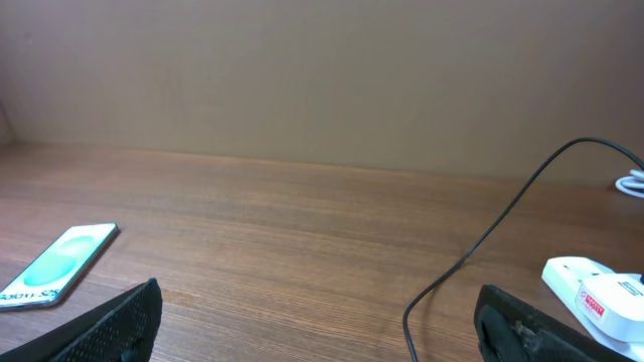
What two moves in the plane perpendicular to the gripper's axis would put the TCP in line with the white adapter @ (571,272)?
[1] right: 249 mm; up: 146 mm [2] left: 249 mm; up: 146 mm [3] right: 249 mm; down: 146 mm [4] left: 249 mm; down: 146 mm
[3] right: 249 mm; down: 146 mm
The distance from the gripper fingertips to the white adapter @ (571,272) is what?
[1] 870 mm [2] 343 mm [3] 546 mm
[2] 343 mm
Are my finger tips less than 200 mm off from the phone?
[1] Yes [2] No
[2] No
